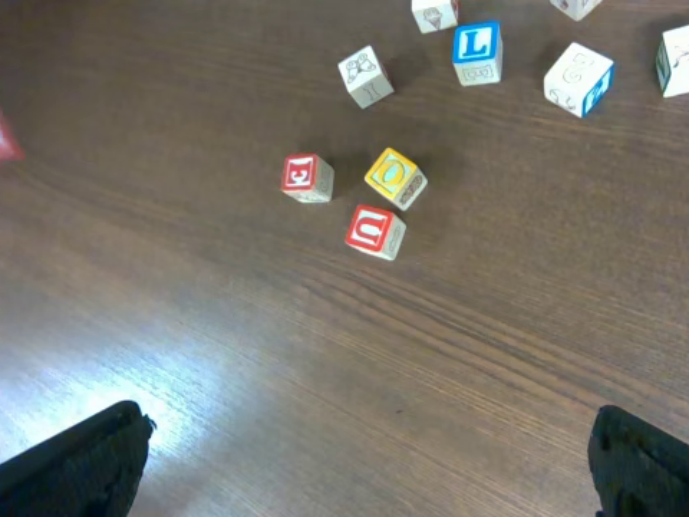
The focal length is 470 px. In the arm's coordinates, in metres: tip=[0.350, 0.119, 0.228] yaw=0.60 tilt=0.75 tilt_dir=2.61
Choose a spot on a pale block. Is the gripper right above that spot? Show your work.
Pale block: pixel (579, 78)
Going straight down, the gripper lands at: (499, 389)
Error right in the image ≈ 0.066 m
Error up in the image ≈ 0.196 m
Image right, in the arm's axes = (cos(yaw), sin(yaw)) = (cos(0.60), sin(0.60)) = (0.825, 0.565)
Image up, in the arm's axes = (-sin(yaw), cos(yaw)) = (-0.565, 0.825)
Move = error right · image right + error up · image up = 0.066 · (0.825, 0.565) + 0.196 · (-0.565, 0.825) = (-0.056, 0.199) m
Target = tip + move = (0.350, 0.119) + (-0.056, 0.199) = (0.294, 0.318) m
Length of the move = √((-0.056)² + 0.199²) = 0.207 m
Lined up (within 0.02 m)? 0.207 ≥ 0.02, so no
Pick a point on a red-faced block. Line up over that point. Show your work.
Red-faced block: pixel (378, 229)
Going straight down, the gripper lands at: (499, 389)
Error right in the image ≈ -0.074 m
Error up in the image ≈ 0.110 m
Image right, in the arm's axes = (cos(yaw), sin(yaw)) = (cos(0.60), sin(0.60)) = (0.825, 0.565)
Image up, in the arm's axes = (-sin(yaw), cos(yaw)) = (-0.565, 0.825)
Move = error right · image right + error up · image up = -0.074 · (0.825, 0.565) + 0.110 · (-0.565, 0.825) = (-0.123, 0.049) m
Target = tip + move = (0.350, 0.119) + (-0.123, 0.049) = (0.227, 0.168) m
Length of the move = √((-0.123)² + 0.049²) = 0.132 m
Lined up to begin with (within 0.02 m)? 0.132 ≥ 0.02, so no
